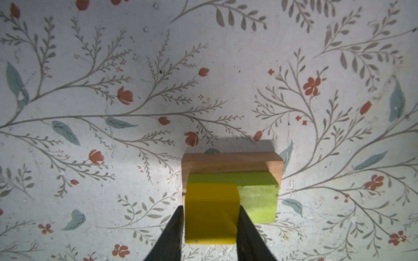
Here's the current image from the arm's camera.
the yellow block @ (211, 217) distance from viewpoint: 8 centimetres
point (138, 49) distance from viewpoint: 10 centimetres
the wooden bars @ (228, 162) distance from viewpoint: 11 centimetres
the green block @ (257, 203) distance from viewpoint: 10 centimetres
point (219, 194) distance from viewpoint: 9 centimetres
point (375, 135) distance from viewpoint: 12 centimetres
